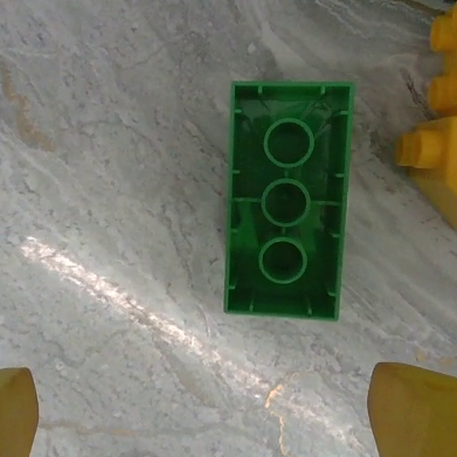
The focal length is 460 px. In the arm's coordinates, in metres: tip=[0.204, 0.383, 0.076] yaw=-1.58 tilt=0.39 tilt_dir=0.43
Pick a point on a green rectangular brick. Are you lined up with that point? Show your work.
Green rectangular brick: at (286, 199)
Going straight down, the gripper lands at: (233, 305)
Gap right in the picture ≈ 0.018 m
Gap up in the picture ≈ 0.036 m
Picture right, in the arm's axes = (cos(yaw), sin(yaw)) = (cos(-1.58), sin(-1.58)) = (-0.009, -1.000)
Picture up, in the arm's axes = (-sin(yaw), cos(yaw)) = (1.000, -0.009)
Move = gap right * picture right + gap up * picture up = 0.018 * (-0.009, -1.000) + 0.036 * (1.000, -0.009) = (0.036, -0.018) m
Target = tip + move = (0.204, 0.383) + (0.036, -0.018) = (0.240, 0.365) m
Length of the move = sqrt(0.036^2 + (-0.018)^2) = 0.040 m
Lined up (within 0.02 m)? 0.040 >= 0.02, so no
